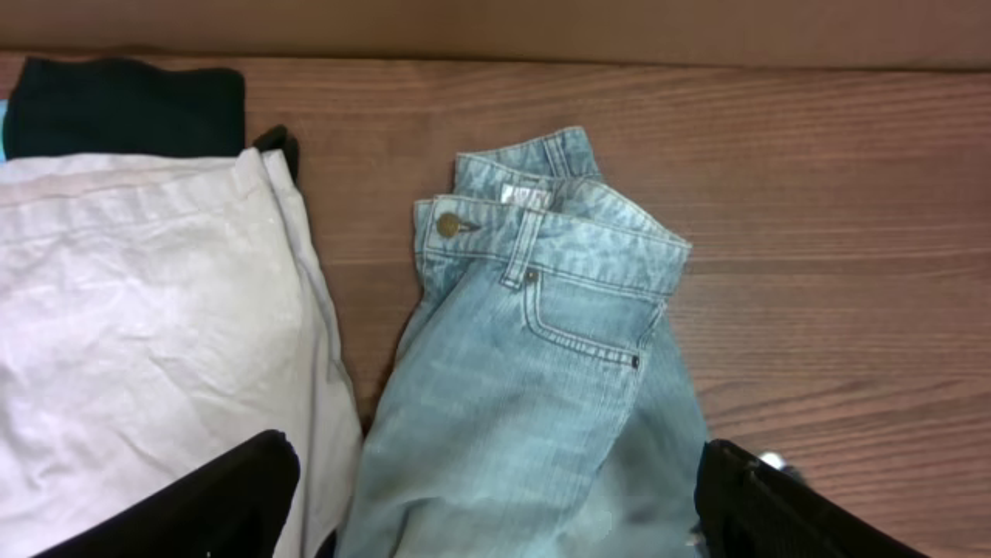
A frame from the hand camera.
forward gap from the fingertips along the tool axis to the denim at (497, 392)	17.3 cm
